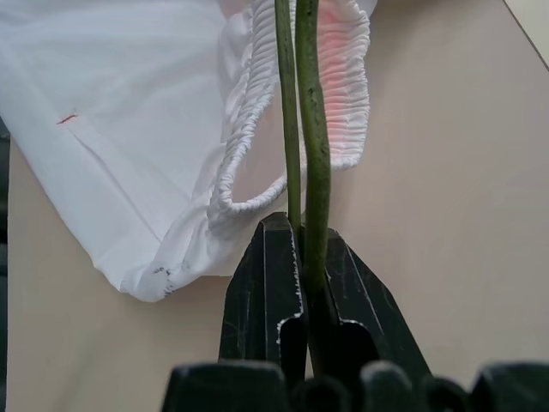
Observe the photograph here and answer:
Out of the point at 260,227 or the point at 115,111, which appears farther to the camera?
the point at 115,111

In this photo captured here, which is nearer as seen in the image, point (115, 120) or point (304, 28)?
point (304, 28)

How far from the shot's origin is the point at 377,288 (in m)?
0.064

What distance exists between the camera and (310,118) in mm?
61

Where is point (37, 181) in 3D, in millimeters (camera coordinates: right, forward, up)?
(-138, 198, 14)

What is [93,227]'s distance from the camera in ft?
0.600

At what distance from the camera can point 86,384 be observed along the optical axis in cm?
16.2

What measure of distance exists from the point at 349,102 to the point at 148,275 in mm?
114

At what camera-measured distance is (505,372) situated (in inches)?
1.91

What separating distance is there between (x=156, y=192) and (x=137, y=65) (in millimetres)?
99

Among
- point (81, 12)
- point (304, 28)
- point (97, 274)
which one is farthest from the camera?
point (81, 12)

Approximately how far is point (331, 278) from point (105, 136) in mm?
194

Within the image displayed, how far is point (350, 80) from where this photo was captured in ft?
0.353

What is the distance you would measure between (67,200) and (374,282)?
0.184m

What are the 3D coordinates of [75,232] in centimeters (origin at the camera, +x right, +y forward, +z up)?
(-10.8, 18.5, -1.5)

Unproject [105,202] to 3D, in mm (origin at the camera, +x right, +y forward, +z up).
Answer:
(-93, 190, 1)

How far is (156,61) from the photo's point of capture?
23.6 centimetres

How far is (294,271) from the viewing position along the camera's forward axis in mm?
64

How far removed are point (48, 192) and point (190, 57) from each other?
0.422ft

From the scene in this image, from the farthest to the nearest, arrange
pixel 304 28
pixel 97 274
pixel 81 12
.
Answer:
1. pixel 81 12
2. pixel 97 274
3. pixel 304 28

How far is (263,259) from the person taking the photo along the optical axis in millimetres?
67

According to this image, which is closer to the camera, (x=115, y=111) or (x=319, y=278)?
(x=319, y=278)

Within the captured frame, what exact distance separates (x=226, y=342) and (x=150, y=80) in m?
0.219
